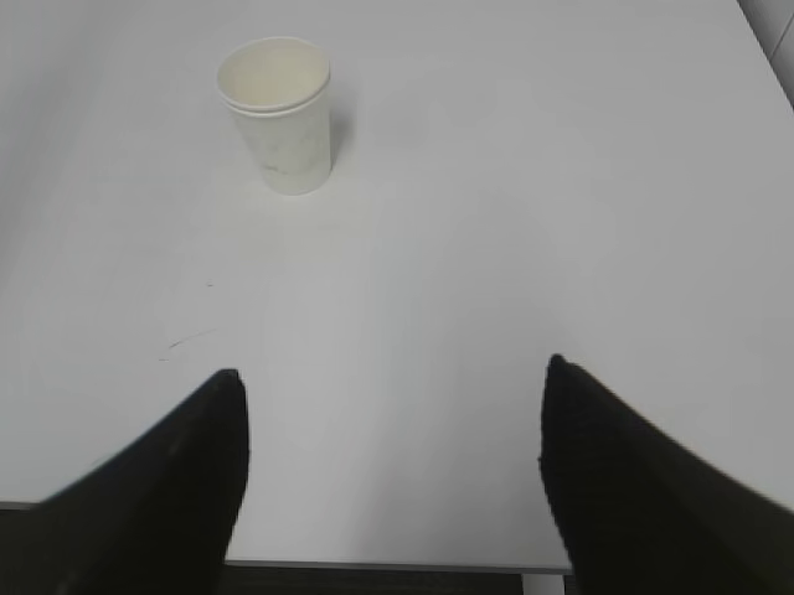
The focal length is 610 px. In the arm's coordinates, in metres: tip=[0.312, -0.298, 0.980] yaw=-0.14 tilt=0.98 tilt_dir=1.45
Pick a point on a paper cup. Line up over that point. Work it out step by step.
Paper cup: at (278, 113)
Going straight down, the gripper lands at: (402, 553)
Error right in the image ≈ -0.069 m
Error up in the image ≈ 0.241 m
Image right, in the arm's axes = (cos(yaw), sin(yaw)) = (cos(-0.14), sin(-0.14)) = (0.990, -0.140)
Image up, in the arm's axes = (-sin(yaw), cos(yaw)) = (0.140, 0.990)
Move = error right × image right + error up × image up = -0.069 × (0.990, -0.140) + 0.241 × (0.140, 0.990) = (-0.035, 0.248) m
Goal = tip + move = (0.312, -0.298) + (-0.035, 0.248) = (0.277, -0.050) m
Distance to move = √((-0.035)² + 0.248²) = 0.250 m
Lined up already (within 0.02 m)? 0.250 ≥ 0.02, so no
